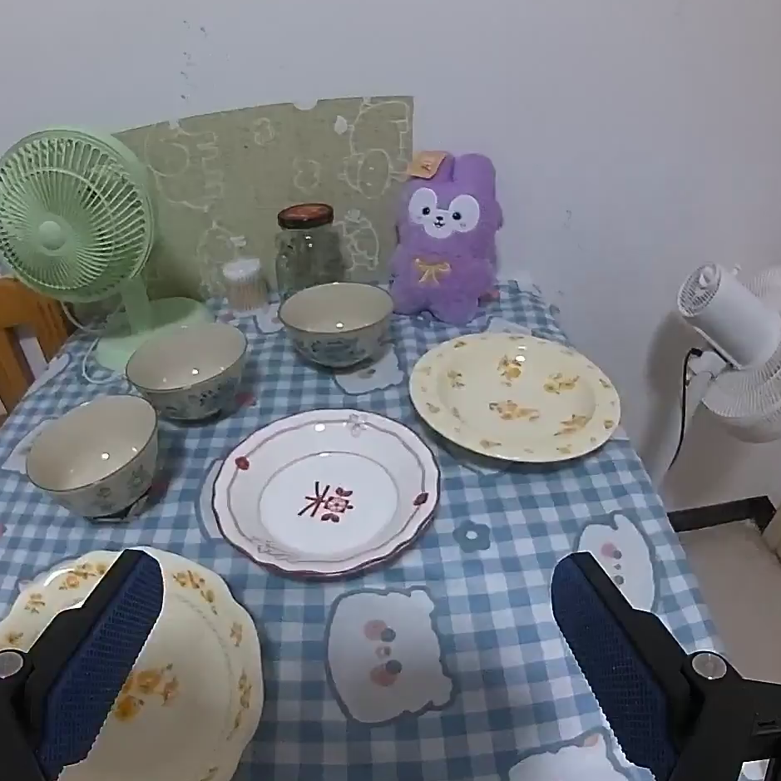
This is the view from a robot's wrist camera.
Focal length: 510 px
Where in the image can you see the white floor fan?
Answer: [759, 352]
Where in the image do you see a large cream plate, and how far from the camera (in cm)?
Answer: [191, 684], 29 cm
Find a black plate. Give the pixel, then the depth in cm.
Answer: The camera can't see the black plate from here.
is the white plate seen at [324, 493] over 20 cm wide
Answer: nope
